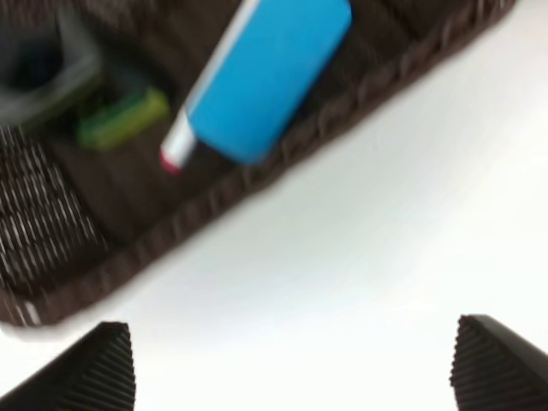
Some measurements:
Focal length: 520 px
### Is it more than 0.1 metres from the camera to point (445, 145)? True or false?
true

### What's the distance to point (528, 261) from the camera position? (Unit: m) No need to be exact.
approx. 0.29 metres

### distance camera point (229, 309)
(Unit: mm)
approx. 310 millimetres

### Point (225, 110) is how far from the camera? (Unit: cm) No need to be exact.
approx. 29 centimetres

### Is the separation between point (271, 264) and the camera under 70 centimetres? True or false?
true

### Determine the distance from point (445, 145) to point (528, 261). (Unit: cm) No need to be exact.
approx. 8 centimetres

